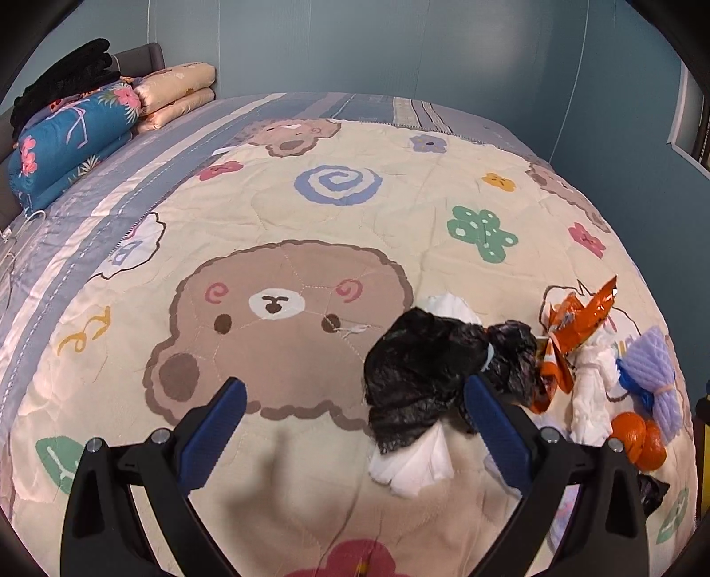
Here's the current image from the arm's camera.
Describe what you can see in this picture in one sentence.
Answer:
My two gripper fingers reach over a bed with a cream cartoon-bear quilt, where crumpled bags, tissues and wrappers lie on the right and folded bedding is stacked at the back left.
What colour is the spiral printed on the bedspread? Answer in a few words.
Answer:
Light blue or periwinkle.
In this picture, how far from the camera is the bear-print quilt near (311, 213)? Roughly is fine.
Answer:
About 293 mm
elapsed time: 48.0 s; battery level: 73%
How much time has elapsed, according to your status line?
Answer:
The elapsed time is 48.0 seconds.
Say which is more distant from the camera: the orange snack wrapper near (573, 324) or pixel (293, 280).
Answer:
Pixel (293, 280)
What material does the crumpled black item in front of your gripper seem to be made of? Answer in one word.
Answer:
Plastic
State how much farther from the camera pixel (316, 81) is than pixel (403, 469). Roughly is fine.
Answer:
About 1008 mm
